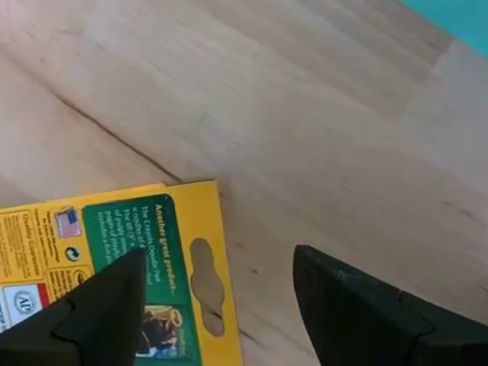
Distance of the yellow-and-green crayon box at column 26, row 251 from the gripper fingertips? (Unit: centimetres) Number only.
7.1
